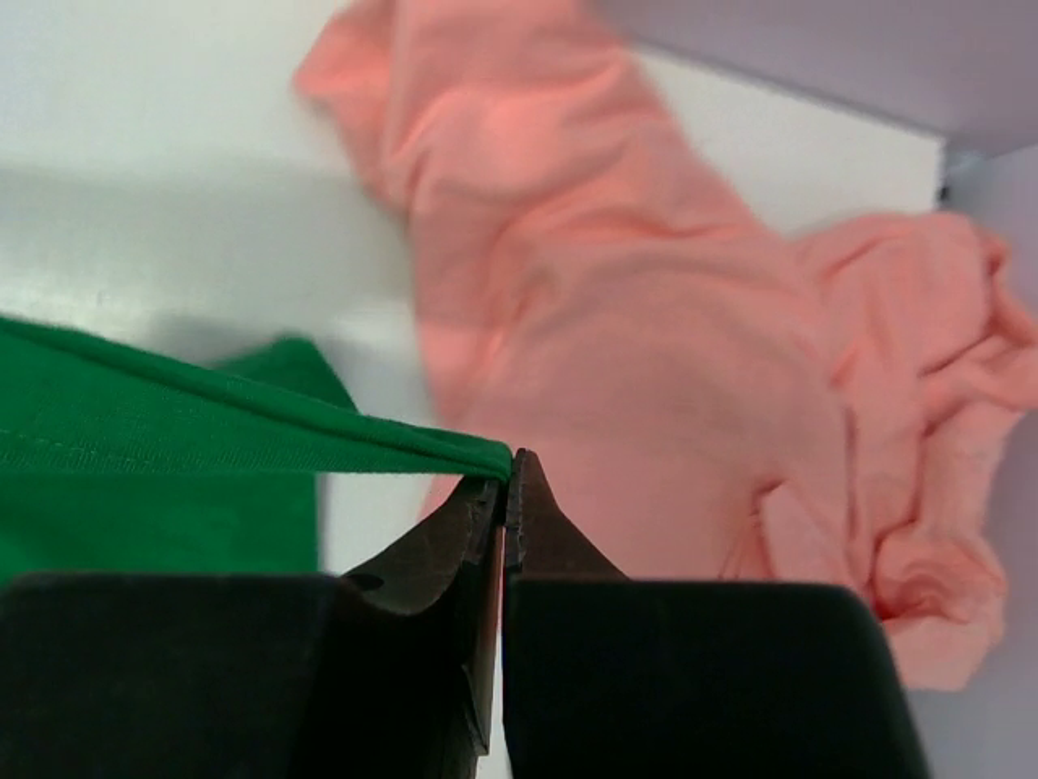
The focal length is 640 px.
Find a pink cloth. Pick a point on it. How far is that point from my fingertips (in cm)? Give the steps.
Where the fingertips would meet: pixel (509, 465), depth ~ 14.9 cm
Pink cloth: pixel (743, 404), depth ~ 31.1 cm
Ahead = object depth - fingertip depth = 31.1 - 14.9 = 16.2 cm
Right of the fingertips ~ 10.9 cm
Down from the fingertips ~ -0.9 cm
Straight-line distance = sqrt(ahead**2 + right**2 + down**2) = sqrt(16.2**2 + 10.9**2 + (-0.9)**2) = 19.5 cm
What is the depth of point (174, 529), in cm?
27.1
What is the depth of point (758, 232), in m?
0.300
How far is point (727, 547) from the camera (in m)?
0.337
